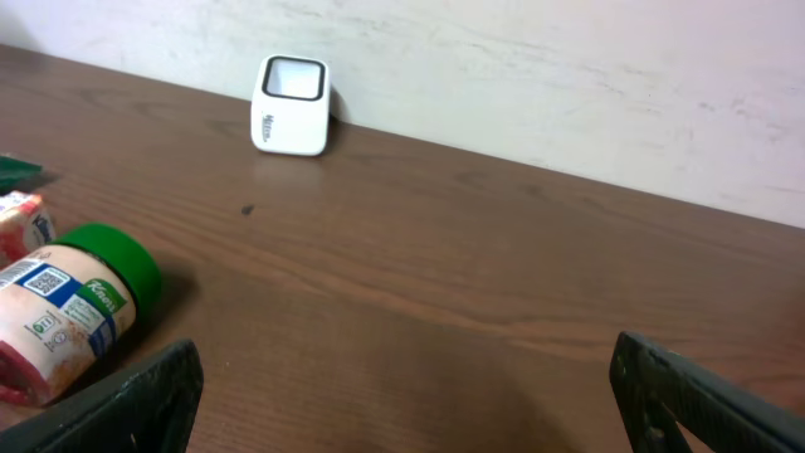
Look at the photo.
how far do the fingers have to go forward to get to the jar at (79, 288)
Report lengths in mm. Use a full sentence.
Along the tool axis, the jar at (79, 288) sits beyond the tool tip by 106 mm.

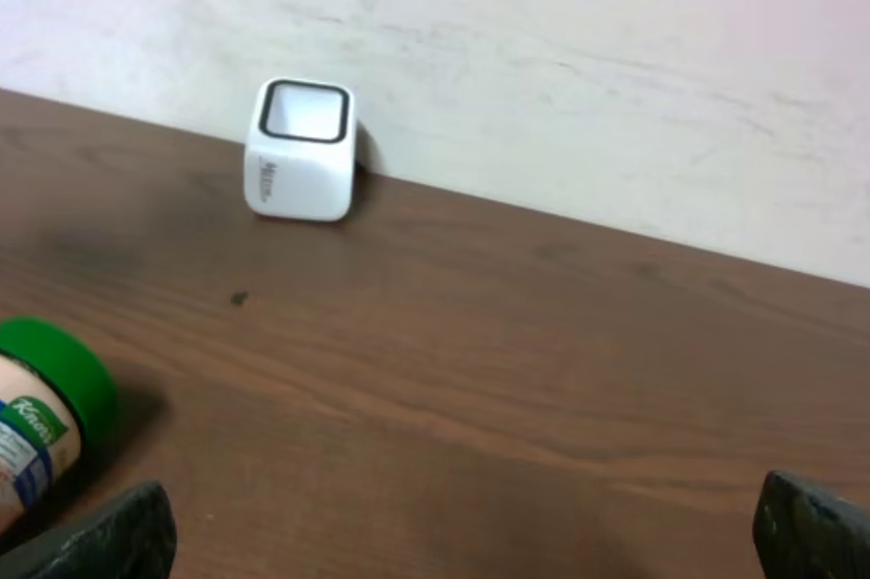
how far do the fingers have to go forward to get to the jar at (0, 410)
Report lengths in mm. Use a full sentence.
Along the tool axis, the jar at (0, 410) sits beyond the tool tip by 104 mm.

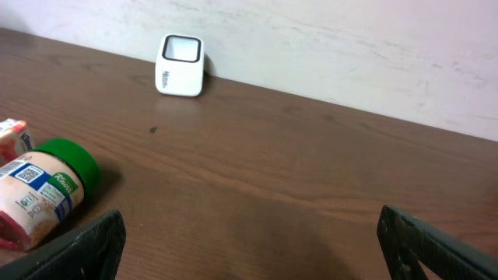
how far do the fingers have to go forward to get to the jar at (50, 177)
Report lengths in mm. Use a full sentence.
Along the tool axis, the jar at (50, 177) sits beyond the tool tip by 106 mm.

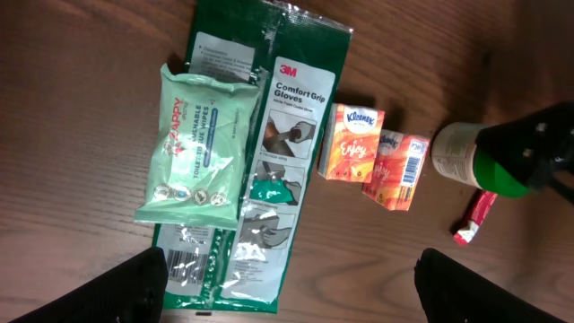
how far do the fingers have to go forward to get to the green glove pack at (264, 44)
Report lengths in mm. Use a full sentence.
Along the tool axis, the green glove pack at (264, 44) sits beyond the tool tip by 202 mm.

